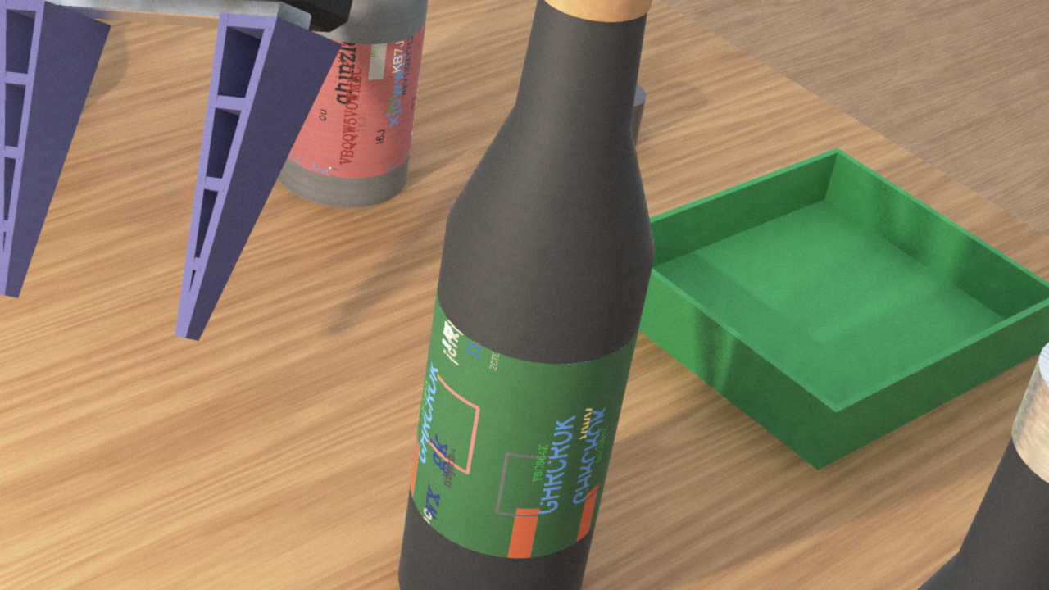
> How far away from the viewer does the tray at 835,303 sit, in inches?
Roughly 29.5 inches.
> Need to know how much deeper pixel 188,171 is than pixel 488,352. (Unit: inches)
Roughly 10.2 inches.
> Quick one: depth of pixel 656,520, in inches?
Roughly 24.8 inches.
